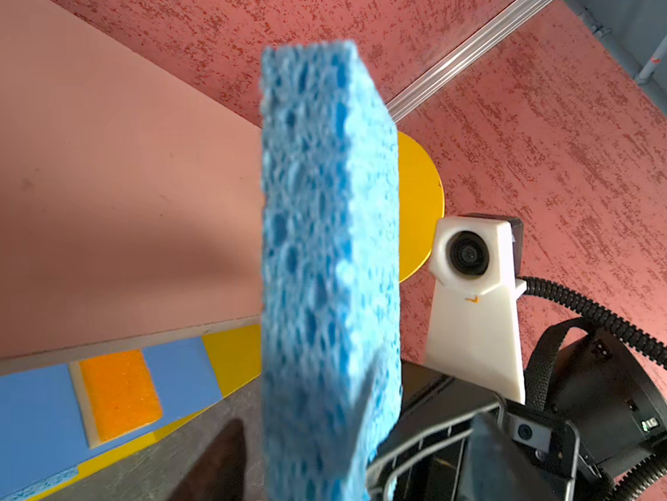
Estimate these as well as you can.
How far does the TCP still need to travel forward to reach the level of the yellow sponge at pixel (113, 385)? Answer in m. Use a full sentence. Projected onto the approach axis, the distance from the fingertips to the yellow sponge at pixel (113, 385) comes to 0.224 m.
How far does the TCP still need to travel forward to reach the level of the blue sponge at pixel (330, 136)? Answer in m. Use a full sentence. Projected onto the approach axis, the distance from the fingertips to the blue sponge at pixel (330, 136) comes to 0.007 m.
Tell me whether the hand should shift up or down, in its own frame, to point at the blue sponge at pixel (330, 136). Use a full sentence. In the tool frame, the vertical direction toward the blue sponge at pixel (330, 136) is up.
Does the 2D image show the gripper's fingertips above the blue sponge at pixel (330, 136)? No.
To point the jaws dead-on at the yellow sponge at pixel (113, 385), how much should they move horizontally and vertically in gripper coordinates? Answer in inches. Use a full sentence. To line the gripper up with the yellow sponge at pixel (113, 385) in its own frame, it should move 9.7 in to the left and 9.3 in down.
